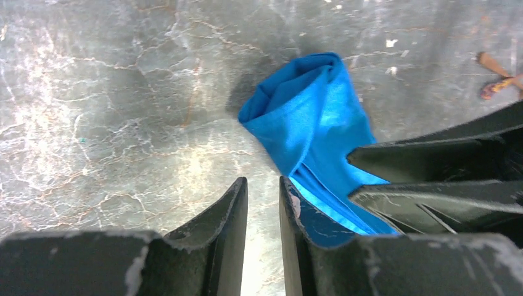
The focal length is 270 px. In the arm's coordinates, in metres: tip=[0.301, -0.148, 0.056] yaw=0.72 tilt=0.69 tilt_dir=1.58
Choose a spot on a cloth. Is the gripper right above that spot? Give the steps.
Cloth: at (302, 114)
Spot straight below the gripper: (230, 153)
Error right in the picture ≈ 0.033 m
Error up in the picture ≈ 0.033 m
Picture right, in the arm's axes = (cos(yaw), sin(yaw)) = (cos(0.72), sin(0.72)) = (0.752, 0.659)
Picture up, in the arm's axes = (-sin(yaw), cos(yaw)) = (-0.659, 0.752)
Move = error right * picture right + error up * picture up = 0.033 * (0.752, 0.659) + 0.033 * (-0.659, 0.752) = (0.003, 0.047) m
New position = tip + move = (0.301, -0.148) + (0.003, 0.047) = (0.304, -0.101) m
Length of the move = sqrt(0.003^2 + 0.047^2) = 0.047 m
Lined up (within 0.02 m)? 0.047 >= 0.02, so no
